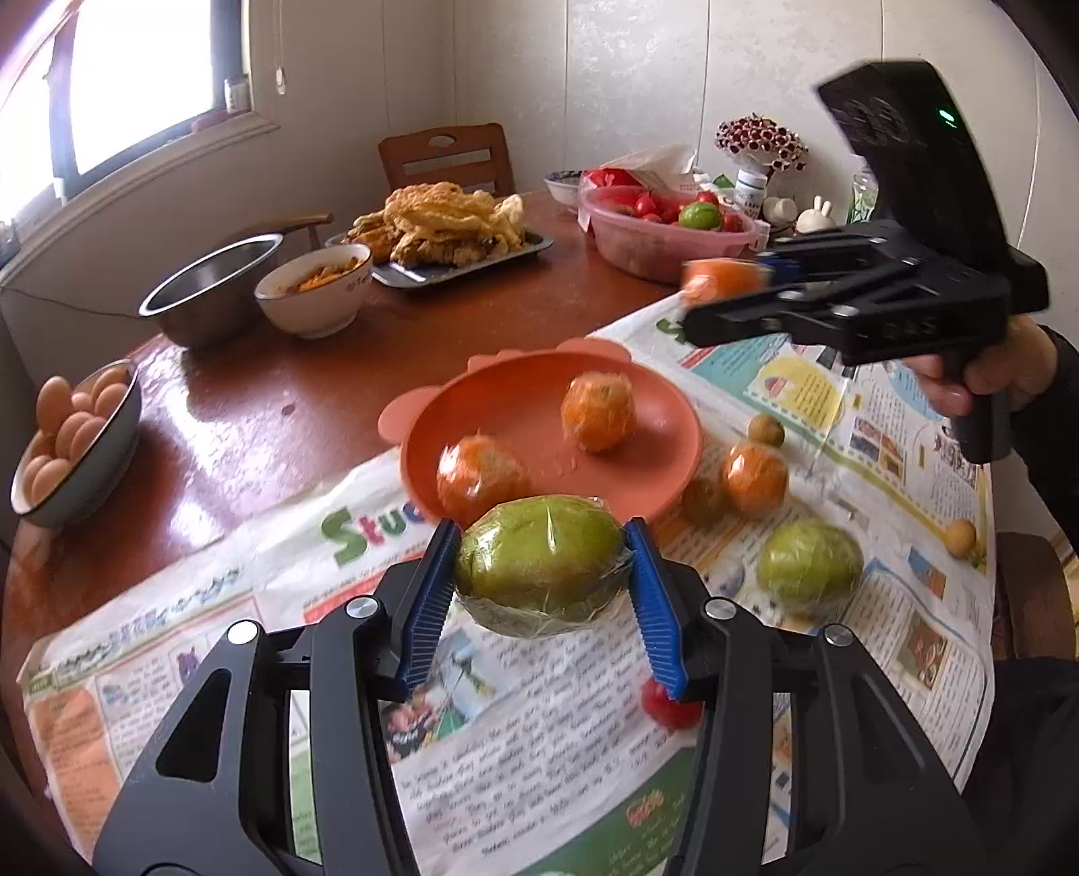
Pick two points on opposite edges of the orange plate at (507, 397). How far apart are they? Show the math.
Actual span ≈ 17.0 cm
Edges: (379, 427), (700, 431)
Apparent span = sqrt((700 - 379)^2 + (431 - 427)^2) = 321 px
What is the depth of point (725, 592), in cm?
16.9
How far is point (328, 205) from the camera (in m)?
0.980
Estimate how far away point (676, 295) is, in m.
0.357
